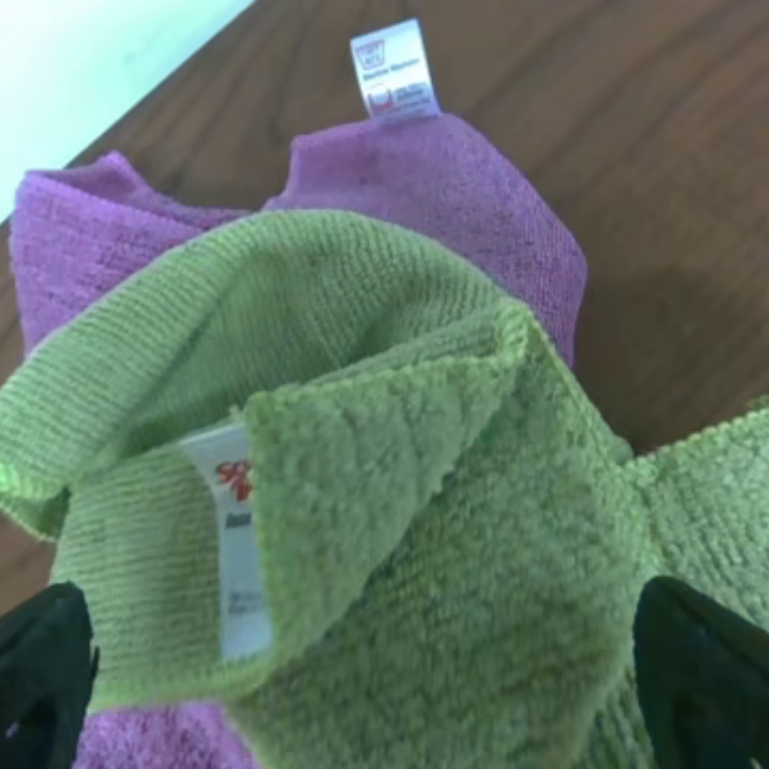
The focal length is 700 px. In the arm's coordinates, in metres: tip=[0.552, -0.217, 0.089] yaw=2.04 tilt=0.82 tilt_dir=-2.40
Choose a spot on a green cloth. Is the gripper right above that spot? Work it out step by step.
Green cloth: at (473, 526)
Going straight down, the gripper lands at: (369, 636)
Offset right in the picture ≈ 0.016 m
Offset up in the picture ≈ 0.016 m
Picture right, in the arm's axes = (cos(yaw), sin(yaw)) = (cos(2.04), sin(2.04)) = (-0.452, 0.892)
Picture up, in the arm's axes = (-sin(yaw), cos(yaw)) = (-0.892, -0.452)
Move = offset right × picture right + offset up × picture up = 0.016 × (-0.452, 0.892) + 0.016 × (-0.892, -0.452) = (-0.022, 0.007) m
Target = tip + move = (0.552, -0.217) + (-0.022, 0.007) = (0.530, -0.210) m
Distance to move = √((-0.022)² + 0.007²) = 0.023 m
Lined up (within 0.02 m)? 0.023 ≥ 0.02, so no
